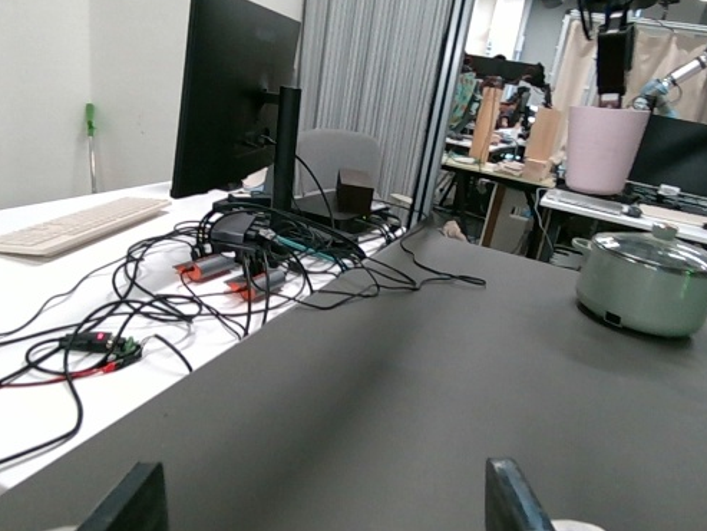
Of the point at 684,151 and the point at 175,444, the lower depth value goes to the point at 175,444.
From where the picture was taken, the point at 178,248 is about 108.5 cm away.
Of the point at 410,33 and the point at 313,294, the one sitting further away is the point at 410,33.
The point at 175,444 and the point at 684,151 sit about 270.7 cm from each other.
The point at 415,283 lies at a distance from the point at 313,294 of about 22.7 cm.
The point at 547,315 and the point at 410,33 sit about 178.6 cm from each other.
